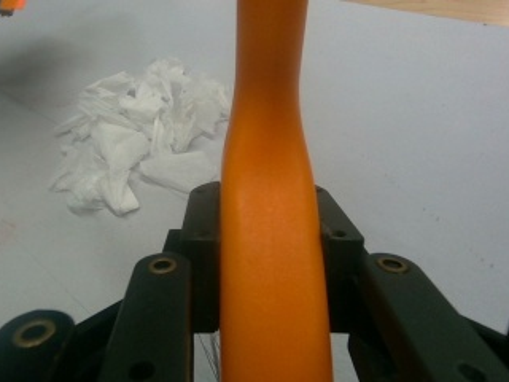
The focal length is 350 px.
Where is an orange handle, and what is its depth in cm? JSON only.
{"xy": [275, 347], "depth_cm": 6.5}
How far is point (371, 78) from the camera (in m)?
0.29
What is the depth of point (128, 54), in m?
0.38
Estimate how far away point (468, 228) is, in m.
0.20
